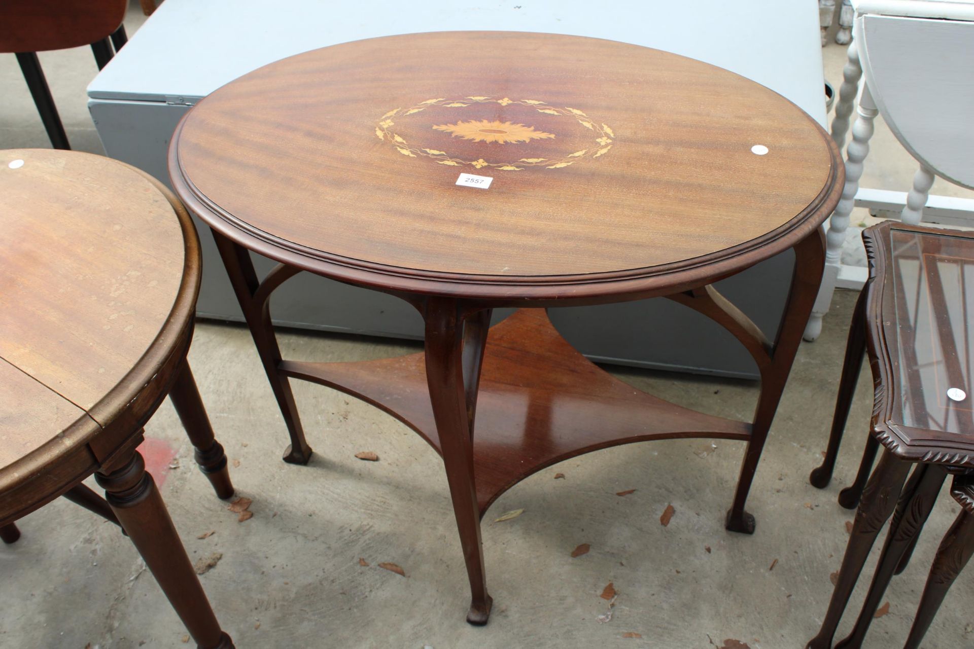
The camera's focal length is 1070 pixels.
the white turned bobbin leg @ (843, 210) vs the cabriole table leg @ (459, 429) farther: the white turned bobbin leg
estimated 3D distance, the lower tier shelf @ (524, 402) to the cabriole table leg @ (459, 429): 36 cm
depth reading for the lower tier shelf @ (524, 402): 175 cm
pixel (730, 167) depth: 137 cm
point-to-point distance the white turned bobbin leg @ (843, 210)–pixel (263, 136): 111 cm
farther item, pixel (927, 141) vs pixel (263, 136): pixel (927, 141)
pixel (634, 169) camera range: 137 cm
